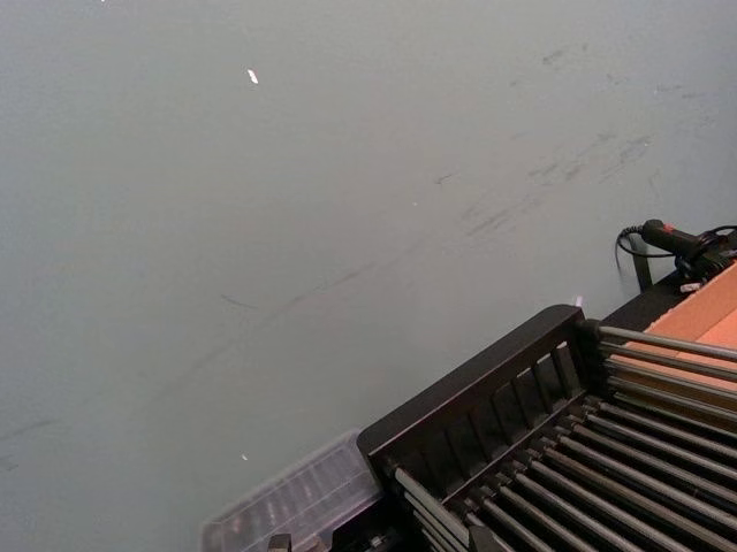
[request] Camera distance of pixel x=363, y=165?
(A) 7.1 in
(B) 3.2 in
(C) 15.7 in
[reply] C
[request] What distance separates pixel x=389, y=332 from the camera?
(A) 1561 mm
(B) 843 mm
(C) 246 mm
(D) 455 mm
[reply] D
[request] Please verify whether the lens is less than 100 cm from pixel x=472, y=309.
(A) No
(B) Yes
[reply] B
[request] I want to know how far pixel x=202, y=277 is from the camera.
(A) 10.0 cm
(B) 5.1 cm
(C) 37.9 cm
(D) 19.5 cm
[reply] C
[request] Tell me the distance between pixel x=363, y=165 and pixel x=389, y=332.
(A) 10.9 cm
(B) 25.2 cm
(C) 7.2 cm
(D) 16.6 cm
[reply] D
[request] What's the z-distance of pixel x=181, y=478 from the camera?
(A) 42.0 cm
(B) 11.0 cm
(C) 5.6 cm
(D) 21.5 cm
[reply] A
